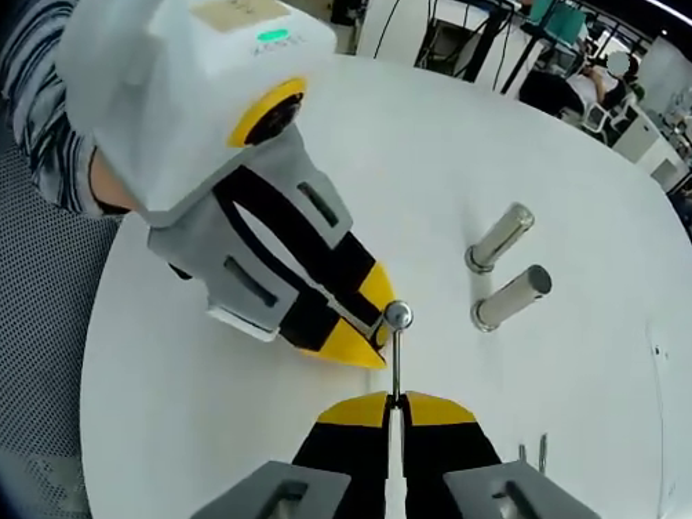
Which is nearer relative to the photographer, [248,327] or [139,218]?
[248,327]

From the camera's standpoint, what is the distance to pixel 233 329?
167mm

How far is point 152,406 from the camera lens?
13.4cm

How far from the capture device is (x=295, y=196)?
0.129 meters

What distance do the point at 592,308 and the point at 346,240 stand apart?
25.5 cm

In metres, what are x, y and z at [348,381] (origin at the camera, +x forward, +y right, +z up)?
(0.161, 0.000, -0.071)

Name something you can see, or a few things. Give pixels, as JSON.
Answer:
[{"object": "thin cotter pin", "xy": [397, 362]}]

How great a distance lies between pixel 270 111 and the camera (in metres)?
0.067

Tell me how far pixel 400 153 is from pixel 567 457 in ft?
1.023

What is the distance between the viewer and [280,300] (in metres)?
0.116

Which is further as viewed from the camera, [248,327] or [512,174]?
[512,174]

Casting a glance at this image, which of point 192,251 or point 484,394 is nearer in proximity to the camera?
point 192,251

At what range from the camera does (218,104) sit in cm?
5.2

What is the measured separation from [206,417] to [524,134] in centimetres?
49.3

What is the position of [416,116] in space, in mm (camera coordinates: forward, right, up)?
(311, 80, 171)

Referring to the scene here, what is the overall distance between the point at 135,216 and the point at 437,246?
25.1cm

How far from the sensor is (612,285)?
0.755 feet

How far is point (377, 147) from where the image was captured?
0.878 ft
